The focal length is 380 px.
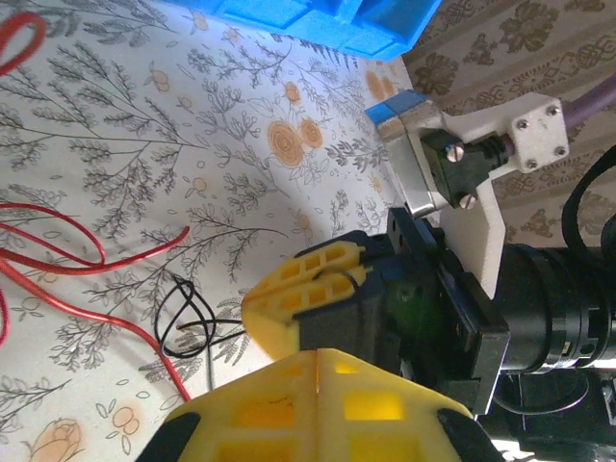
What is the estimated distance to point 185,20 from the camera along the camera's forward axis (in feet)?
0.833

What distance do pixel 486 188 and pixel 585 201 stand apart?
53.7 centimetres

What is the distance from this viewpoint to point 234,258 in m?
0.238

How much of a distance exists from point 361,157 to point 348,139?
0.024 m

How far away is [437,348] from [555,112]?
9.4 cm

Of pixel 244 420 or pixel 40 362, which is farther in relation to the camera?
pixel 40 362

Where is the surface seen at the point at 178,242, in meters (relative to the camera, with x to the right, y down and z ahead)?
(-0.071, 0.006, 0.201)

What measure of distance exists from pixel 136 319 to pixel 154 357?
2.1 cm

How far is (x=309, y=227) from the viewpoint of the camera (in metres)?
0.302

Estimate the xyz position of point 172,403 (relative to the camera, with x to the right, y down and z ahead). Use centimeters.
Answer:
(-7.0, 8.6, 18.7)

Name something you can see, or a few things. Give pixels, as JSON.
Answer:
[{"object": "red strand", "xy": [167, 365]}]

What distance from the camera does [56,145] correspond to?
0.175 m

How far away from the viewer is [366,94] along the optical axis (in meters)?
0.441

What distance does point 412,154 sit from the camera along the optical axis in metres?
0.128

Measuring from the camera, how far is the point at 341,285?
0.526 feet

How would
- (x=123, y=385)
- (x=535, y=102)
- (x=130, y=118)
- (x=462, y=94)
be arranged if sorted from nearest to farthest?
(x=535, y=102) → (x=123, y=385) → (x=130, y=118) → (x=462, y=94)

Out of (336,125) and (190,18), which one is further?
(336,125)

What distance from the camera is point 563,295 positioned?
159mm
